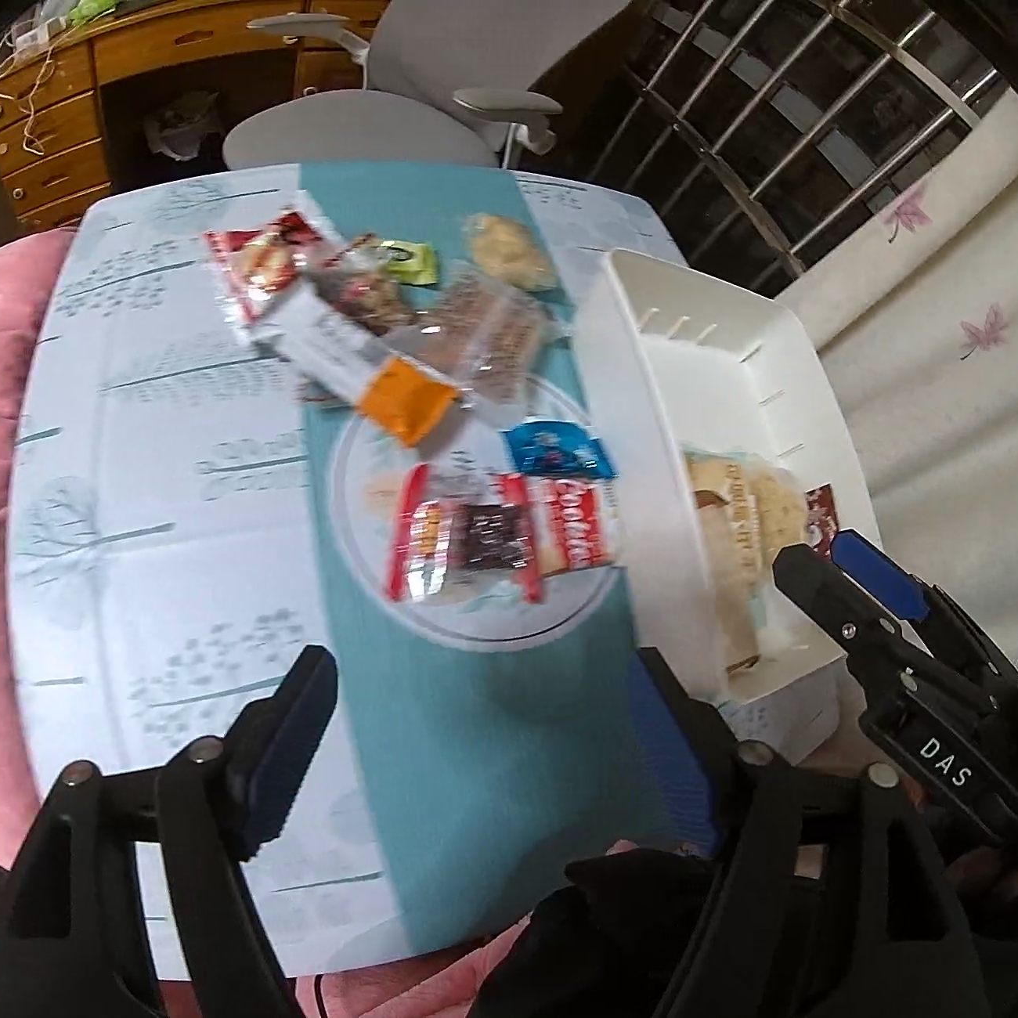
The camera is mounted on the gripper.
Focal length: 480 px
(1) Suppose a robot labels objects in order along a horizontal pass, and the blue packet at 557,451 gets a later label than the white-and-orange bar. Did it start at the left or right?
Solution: left
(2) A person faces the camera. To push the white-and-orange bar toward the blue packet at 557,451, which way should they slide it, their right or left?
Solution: left
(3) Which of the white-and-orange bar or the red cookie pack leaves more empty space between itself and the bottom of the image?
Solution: the white-and-orange bar
